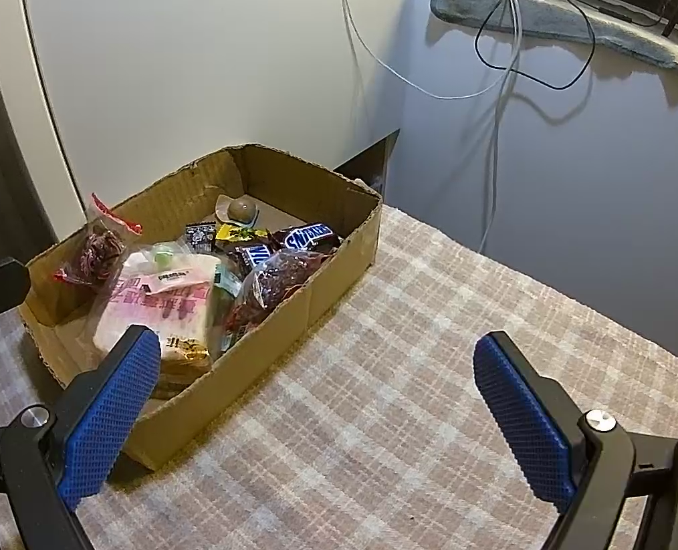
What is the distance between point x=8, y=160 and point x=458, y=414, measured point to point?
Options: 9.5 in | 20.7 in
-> 20.7 in
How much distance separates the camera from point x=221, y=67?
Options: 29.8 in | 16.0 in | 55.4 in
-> 16.0 in
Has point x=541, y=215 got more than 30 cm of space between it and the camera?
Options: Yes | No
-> Yes
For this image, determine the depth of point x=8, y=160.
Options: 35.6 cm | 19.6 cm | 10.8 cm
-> 35.6 cm
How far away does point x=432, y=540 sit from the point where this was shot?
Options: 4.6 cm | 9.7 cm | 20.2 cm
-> 20.2 cm
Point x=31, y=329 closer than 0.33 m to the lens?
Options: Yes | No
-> Yes
